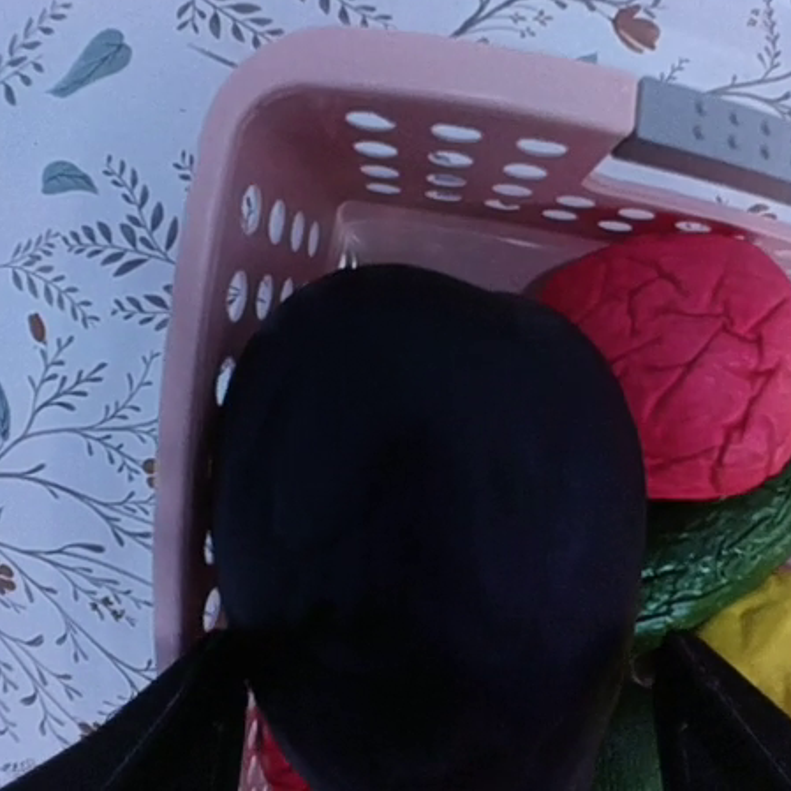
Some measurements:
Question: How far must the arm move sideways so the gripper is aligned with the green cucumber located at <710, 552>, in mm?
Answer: I'd say 65mm right.

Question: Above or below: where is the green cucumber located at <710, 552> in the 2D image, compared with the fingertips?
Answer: In the 2D image, the green cucumber located at <710, 552> is above the fingertips.

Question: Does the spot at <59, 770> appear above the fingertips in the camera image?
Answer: No.

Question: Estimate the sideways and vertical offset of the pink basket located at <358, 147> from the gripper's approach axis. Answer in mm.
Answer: Move the gripper 18mm left and 77mm up.

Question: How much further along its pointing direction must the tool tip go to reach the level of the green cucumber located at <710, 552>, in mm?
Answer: 40mm ahead.

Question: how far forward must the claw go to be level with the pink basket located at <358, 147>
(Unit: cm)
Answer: 5.5cm.

